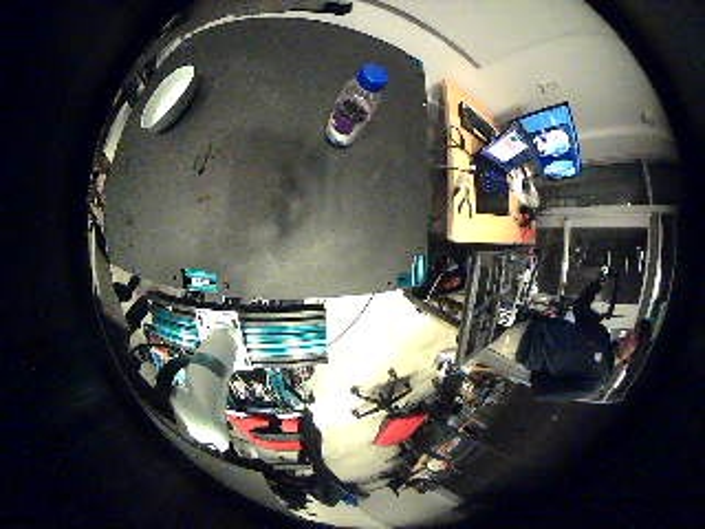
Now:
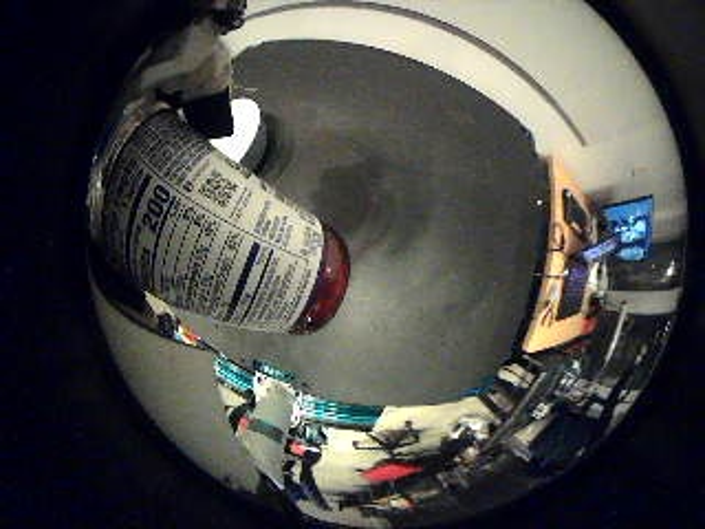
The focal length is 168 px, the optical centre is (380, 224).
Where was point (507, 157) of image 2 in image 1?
[387, 73]
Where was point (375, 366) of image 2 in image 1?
[280, 239]
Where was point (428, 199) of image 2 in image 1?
[308, 100]
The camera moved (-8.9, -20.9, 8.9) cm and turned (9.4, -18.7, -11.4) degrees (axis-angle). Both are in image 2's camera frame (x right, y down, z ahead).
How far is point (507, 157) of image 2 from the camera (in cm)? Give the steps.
Same point in image 1: (387, 73)
Lens distortion: too large to triangulate
Estimated depth: about 37.5 cm
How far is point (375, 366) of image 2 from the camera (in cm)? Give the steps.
Same point in image 1: (280, 239)
Lens distortion: too large to triangulate
Estimated depth: about 25.0 cm
